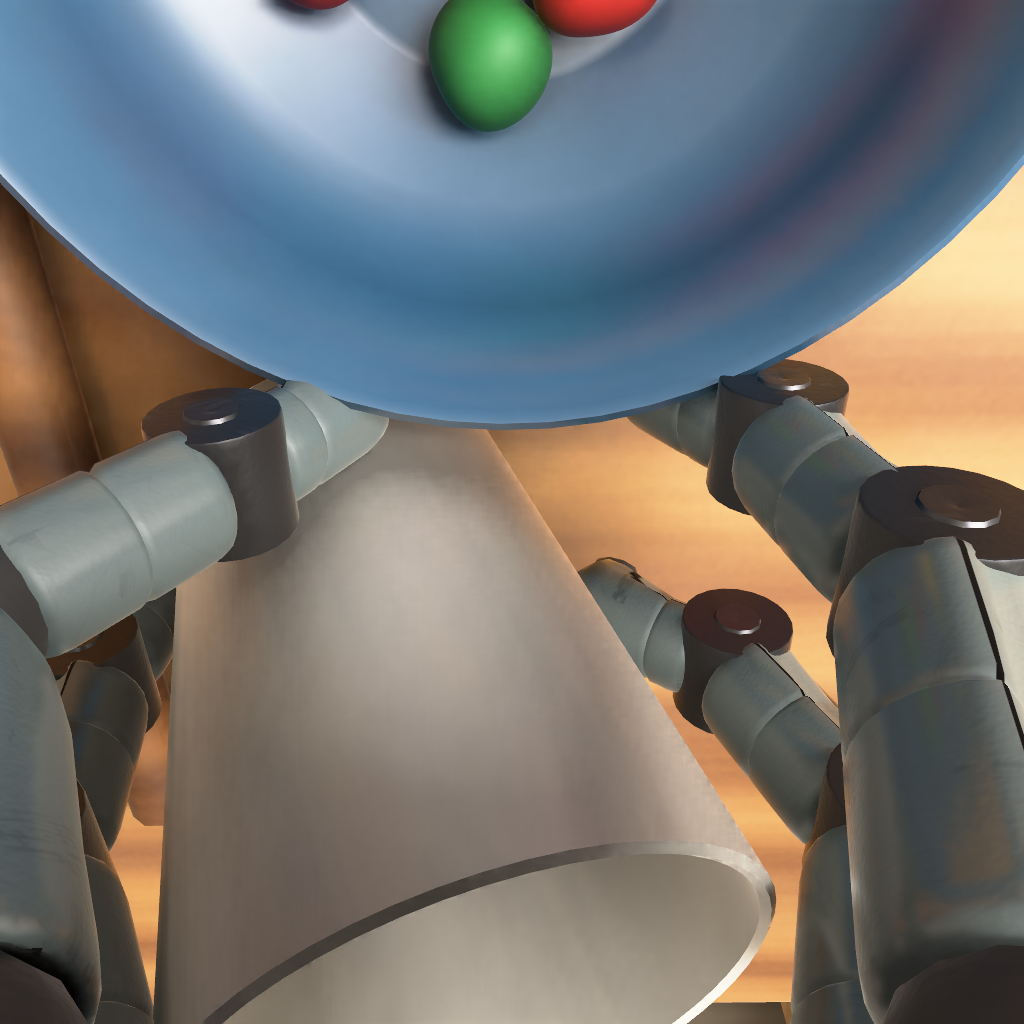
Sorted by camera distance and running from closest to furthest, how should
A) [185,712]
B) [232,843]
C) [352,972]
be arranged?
[232,843] → [185,712] → [352,972]

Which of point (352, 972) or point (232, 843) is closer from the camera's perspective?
point (232, 843)

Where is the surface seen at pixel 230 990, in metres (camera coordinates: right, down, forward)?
(-0.024, 0.041, 0.072)

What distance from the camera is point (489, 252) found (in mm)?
134

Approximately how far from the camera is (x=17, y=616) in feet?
0.26

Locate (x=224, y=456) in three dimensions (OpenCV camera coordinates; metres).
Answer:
(-0.032, -0.006, 0.096)

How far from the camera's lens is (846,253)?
0.11m

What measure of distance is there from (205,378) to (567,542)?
8.1 centimetres

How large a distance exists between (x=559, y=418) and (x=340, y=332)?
33 mm

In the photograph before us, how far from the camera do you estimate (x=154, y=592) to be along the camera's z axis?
0.305ft

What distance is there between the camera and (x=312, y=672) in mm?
92

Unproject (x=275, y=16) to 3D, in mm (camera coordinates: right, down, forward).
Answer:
(-34, -72, 123)

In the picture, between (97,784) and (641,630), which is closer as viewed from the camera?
(97,784)

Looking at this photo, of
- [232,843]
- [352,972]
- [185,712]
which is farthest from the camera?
[352,972]

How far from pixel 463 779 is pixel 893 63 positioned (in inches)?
4.25

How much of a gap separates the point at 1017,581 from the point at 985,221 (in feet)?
0.34

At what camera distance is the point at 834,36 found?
0.392 ft

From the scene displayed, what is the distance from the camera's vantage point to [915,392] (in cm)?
16.6

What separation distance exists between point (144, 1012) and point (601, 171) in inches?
4.89

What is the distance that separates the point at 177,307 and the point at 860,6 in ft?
0.33

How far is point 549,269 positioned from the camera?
13.2cm

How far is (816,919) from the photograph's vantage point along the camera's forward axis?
8.8 cm
